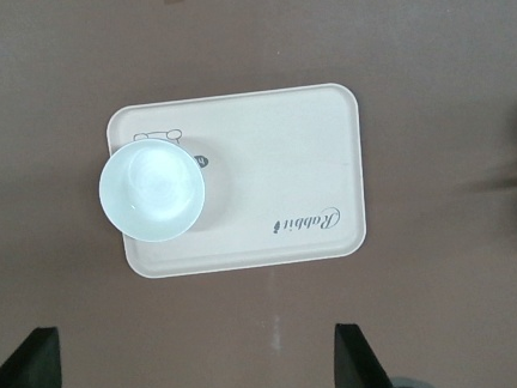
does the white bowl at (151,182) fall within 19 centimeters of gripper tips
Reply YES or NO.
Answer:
NO
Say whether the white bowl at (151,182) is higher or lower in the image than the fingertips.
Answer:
higher
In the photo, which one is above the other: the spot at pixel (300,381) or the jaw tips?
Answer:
the jaw tips
